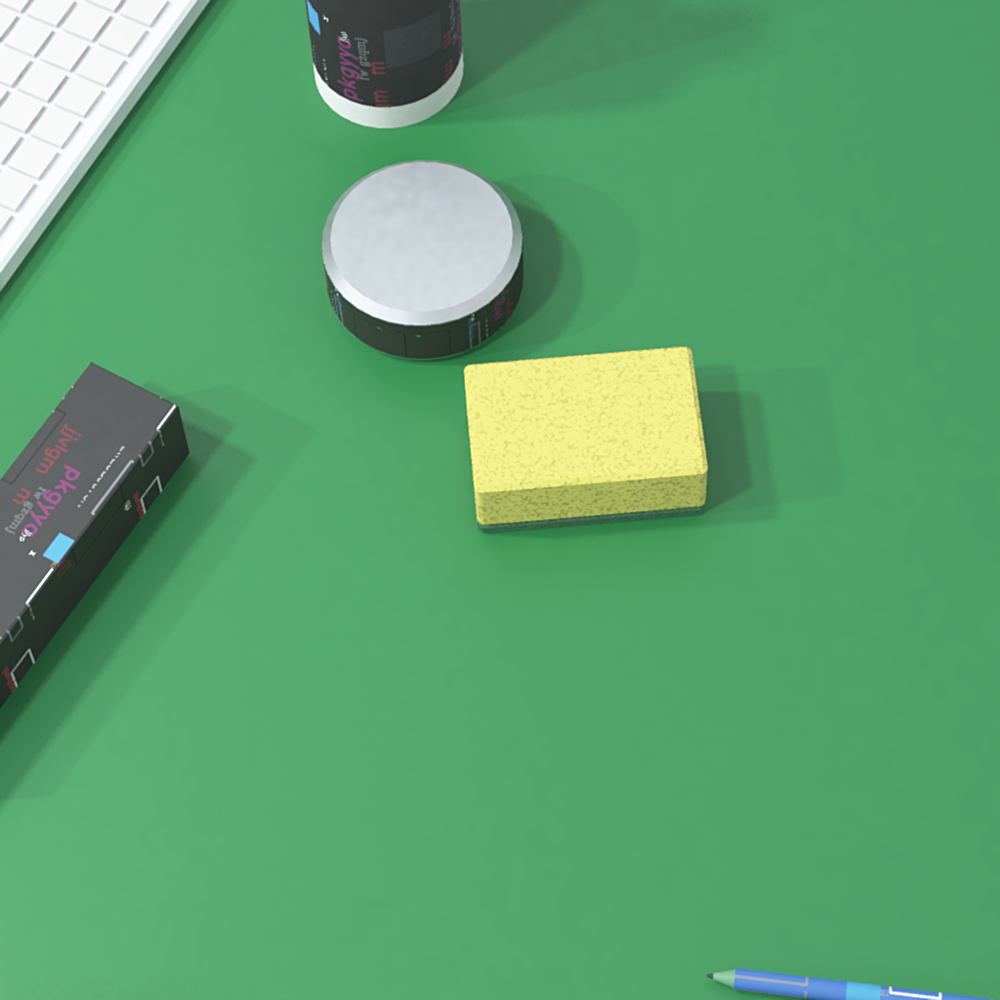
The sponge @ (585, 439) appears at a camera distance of 1167mm.
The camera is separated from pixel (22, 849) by 1123mm.
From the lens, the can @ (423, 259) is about 1214mm away.
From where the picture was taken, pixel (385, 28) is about 1233mm away.
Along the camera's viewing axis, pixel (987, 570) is 1173mm out.
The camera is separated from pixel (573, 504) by 1172mm.
